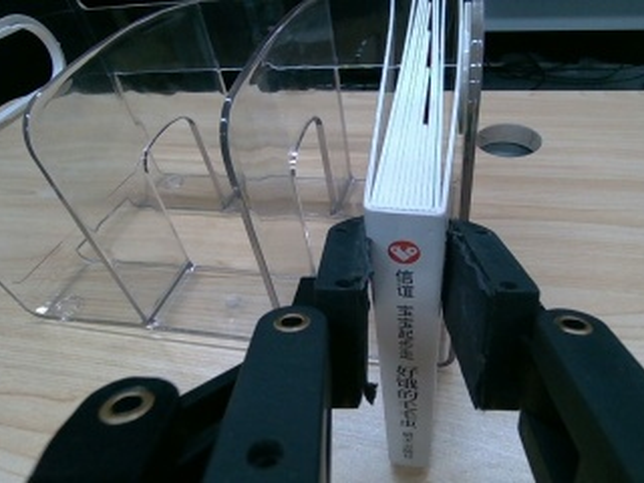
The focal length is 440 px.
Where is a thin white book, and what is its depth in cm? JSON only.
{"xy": [405, 196], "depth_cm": 8.9}
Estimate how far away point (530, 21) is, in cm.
154.6
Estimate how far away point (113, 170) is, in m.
0.199
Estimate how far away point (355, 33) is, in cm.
24.8
